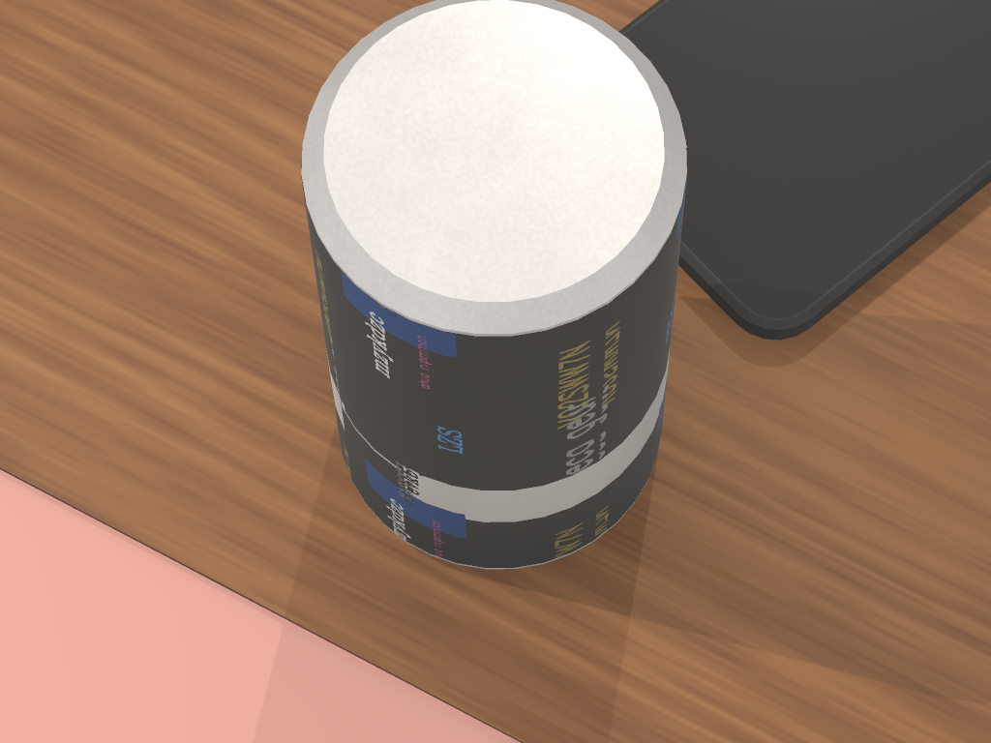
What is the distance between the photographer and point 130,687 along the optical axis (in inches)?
24.46

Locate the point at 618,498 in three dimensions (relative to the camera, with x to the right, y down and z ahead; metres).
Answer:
(0.024, 0.025, 0.616)

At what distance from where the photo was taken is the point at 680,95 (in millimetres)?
663

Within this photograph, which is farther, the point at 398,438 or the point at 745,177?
the point at 745,177

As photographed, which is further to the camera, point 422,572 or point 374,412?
point 422,572

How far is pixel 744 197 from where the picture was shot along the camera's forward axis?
65.3 centimetres

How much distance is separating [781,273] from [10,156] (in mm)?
166

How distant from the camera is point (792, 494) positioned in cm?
63.5

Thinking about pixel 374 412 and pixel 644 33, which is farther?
pixel 644 33

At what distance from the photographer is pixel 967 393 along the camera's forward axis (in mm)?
644

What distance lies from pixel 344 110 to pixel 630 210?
52mm

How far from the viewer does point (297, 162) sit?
2.188 feet

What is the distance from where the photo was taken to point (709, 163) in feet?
2.154

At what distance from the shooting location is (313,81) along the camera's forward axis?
2.213 ft

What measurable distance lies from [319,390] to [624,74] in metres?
0.136

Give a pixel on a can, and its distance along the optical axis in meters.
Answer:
[496,273], 0.521 meters

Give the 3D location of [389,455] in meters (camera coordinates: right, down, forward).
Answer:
(-0.020, 0.016, 0.588)
